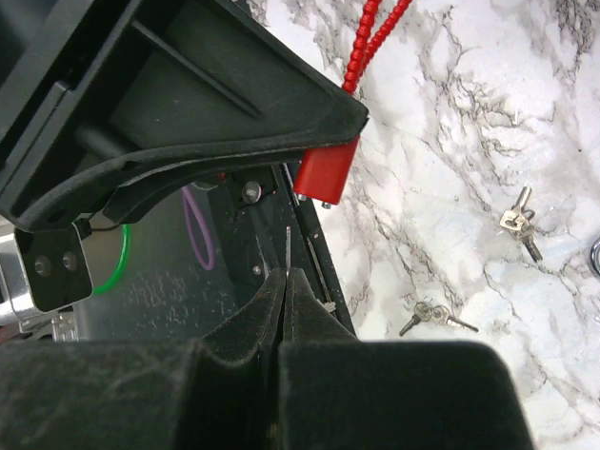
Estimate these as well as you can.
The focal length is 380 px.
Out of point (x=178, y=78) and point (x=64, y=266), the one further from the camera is point (x=64, y=266).
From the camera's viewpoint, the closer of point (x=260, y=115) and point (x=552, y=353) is point (x=260, y=115).
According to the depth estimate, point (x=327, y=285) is 17.3 inches from the camera.
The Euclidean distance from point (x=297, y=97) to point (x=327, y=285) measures 13.1 inches.
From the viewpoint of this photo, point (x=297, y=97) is 5.0 inches away.
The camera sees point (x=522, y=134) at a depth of 13.5 inches.
